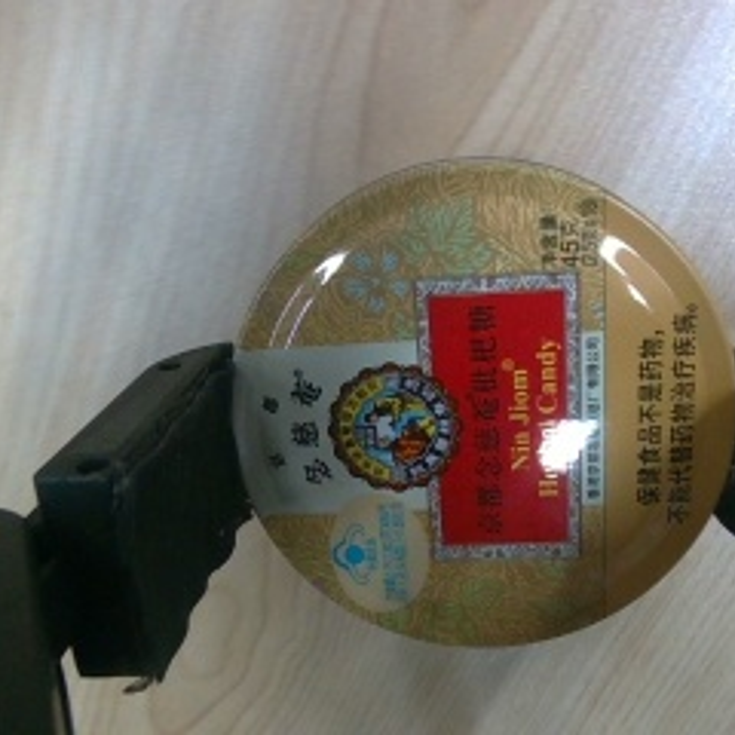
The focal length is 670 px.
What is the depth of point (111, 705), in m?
0.155
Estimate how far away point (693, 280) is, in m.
0.082
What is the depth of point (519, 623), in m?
0.093
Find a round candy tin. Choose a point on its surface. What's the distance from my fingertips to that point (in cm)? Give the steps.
Where the fingertips would meet: at (473, 412), depth ≈ 11.4 cm
Round candy tin: at (485, 405), depth ≈ 8.6 cm
Forward = object depth - fingertip depth = 8.6 - 11.4 = -2.8 cm
Right of the fingertips ≈ -0.1 cm
Down from the fingertips ≈ -0.3 cm
Distance = √(forward² + right² + down²) = √((-2.8)² + (-0.1)² + (-0.3)²) = 2.8 cm
